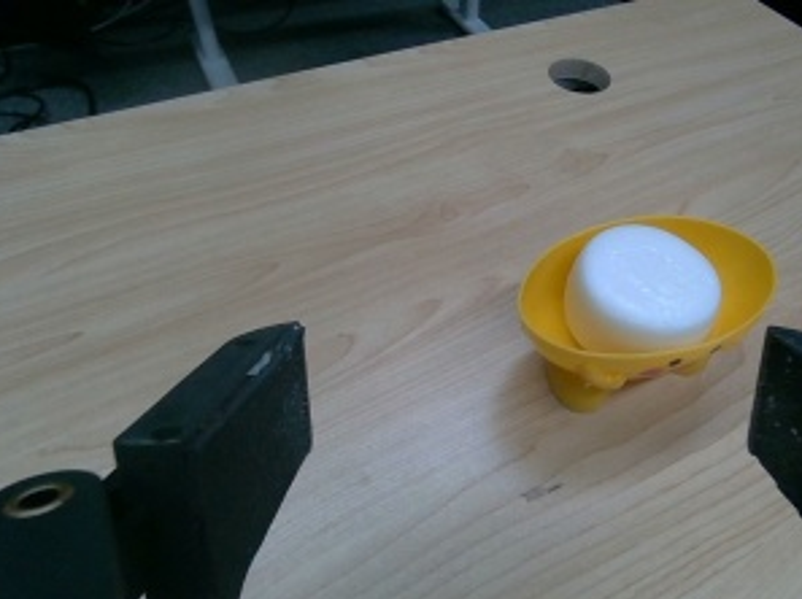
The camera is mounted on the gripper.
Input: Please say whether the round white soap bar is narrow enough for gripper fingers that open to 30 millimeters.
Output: no
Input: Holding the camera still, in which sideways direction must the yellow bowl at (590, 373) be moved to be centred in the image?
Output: left
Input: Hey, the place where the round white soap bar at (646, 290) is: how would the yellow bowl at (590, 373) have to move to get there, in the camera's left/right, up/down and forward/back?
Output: right by 24 millimeters, then up by 35 millimeters, then forward by 3 millimeters
